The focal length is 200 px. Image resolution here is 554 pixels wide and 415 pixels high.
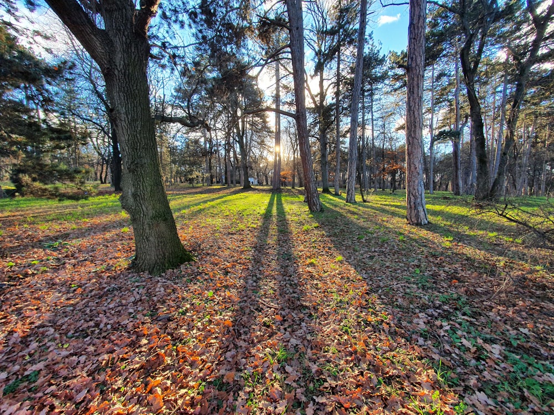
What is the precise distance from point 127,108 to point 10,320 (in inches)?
141

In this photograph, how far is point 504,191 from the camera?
9.46 ft

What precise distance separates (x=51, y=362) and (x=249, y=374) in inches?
85.2

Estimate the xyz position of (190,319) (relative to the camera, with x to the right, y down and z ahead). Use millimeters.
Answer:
(-1253, 1632, 2951)

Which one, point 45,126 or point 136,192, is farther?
point 45,126

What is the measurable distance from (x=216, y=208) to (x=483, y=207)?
10.1 m

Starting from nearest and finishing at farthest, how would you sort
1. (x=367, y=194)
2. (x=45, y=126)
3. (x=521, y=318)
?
1. (x=521, y=318)
2. (x=45, y=126)
3. (x=367, y=194)

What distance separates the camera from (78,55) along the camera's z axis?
11312 mm

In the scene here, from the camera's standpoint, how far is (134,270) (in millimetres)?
4066

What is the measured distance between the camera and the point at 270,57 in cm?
797

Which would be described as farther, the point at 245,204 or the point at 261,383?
the point at 245,204

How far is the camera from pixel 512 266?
372 centimetres

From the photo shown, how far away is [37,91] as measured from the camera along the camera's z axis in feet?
21.0

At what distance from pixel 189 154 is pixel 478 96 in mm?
27210

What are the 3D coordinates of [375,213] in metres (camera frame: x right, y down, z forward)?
(4.44, 0.26, 9.11)

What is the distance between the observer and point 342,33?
12.4 m

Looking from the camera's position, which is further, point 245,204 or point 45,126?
point 245,204

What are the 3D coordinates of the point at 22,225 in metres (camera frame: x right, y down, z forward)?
(-8.21, 0.58, 6.54)

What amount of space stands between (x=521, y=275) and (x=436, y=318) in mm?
1771

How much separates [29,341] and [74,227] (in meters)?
5.50

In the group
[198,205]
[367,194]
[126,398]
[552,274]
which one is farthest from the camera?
[367,194]

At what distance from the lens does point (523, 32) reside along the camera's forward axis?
31.6 feet

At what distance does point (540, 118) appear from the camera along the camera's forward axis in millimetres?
12922
